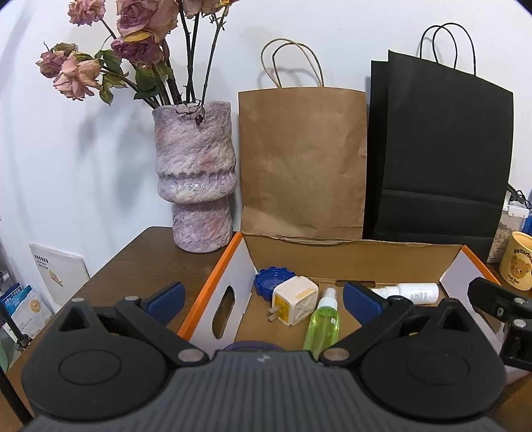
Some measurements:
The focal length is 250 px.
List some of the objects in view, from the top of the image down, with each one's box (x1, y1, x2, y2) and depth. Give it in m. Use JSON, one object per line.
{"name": "dried pink rose", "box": [111, 35, 163, 63], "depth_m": 0.216}
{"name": "brown paper bag", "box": [239, 39, 366, 240], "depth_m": 0.363}
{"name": "black paper bag", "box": [364, 51, 513, 260], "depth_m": 0.273}
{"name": "marbled ceramic vase", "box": [153, 101, 237, 253], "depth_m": 0.332}
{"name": "blue plastic cap", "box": [255, 267, 296, 302], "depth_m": 0.306}
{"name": "white power adapter", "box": [269, 276, 318, 326], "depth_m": 0.247}
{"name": "white bottle", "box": [371, 283, 439, 305], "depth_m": 0.260}
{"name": "green spray bottle", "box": [303, 286, 340, 361], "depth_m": 0.223}

